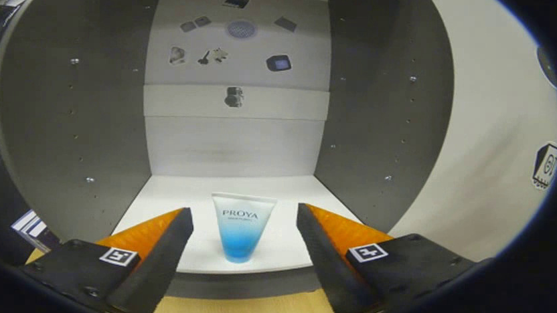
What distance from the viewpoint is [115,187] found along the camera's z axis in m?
0.27

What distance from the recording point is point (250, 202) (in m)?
0.19

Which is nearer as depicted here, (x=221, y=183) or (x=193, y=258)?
(x=193, y=258)

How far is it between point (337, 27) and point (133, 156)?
1.679 ft

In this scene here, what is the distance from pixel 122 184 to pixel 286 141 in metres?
0.35

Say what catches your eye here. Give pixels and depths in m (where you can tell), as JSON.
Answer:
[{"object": "cabinet", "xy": [79, 108], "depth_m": 0.166}, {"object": "round vent", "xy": [242, 29], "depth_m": 0.381}, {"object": "light wooden tabletop", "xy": [239, 312]}]

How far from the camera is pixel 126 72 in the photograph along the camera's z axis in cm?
27.1

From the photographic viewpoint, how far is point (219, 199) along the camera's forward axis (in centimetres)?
19.1

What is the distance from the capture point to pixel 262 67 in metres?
0.42

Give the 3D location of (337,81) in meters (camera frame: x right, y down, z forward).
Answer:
(0.127, -0.175, 0.422)

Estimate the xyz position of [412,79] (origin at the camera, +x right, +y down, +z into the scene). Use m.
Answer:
(0.174, -0.102, 0.222)

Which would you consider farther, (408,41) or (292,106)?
(292,106)

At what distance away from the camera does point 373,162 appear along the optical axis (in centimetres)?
32.5

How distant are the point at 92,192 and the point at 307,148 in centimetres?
44.6

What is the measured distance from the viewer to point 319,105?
48.4 centimetres

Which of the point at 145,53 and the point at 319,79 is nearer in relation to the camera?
the point at 145,53

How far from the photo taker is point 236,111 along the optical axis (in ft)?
1.47

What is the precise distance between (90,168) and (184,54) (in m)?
0.32
